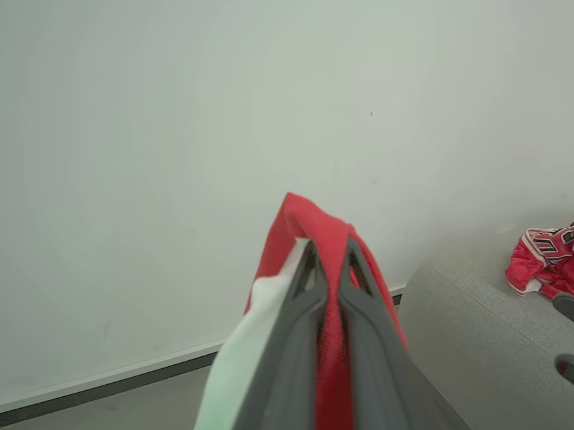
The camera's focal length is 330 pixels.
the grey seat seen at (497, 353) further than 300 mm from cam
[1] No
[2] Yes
[2]
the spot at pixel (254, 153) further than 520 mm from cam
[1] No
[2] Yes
[2]
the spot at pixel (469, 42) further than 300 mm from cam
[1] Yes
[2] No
[1]
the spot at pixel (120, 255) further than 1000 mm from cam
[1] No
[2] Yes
[1]
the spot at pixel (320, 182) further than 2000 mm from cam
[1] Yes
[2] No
[2]
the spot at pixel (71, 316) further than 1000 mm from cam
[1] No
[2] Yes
[1]
